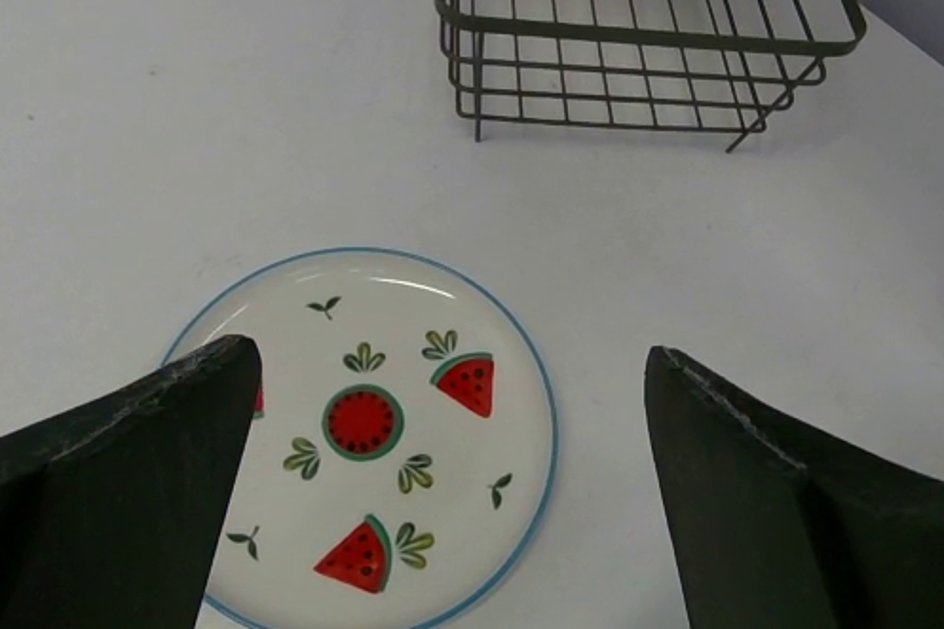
Operator: Test item: indicate whether the printed plate at 367,443 is located left or right of the gripper. Answer in a sentence.
Robot: That's left.
Operator: Along the direction of approach, how far does the printed plate at 367,443 lie ahead of the tips, in millimeters? A rough figure will do. Tell me briefly.
Robot: 92 mm.
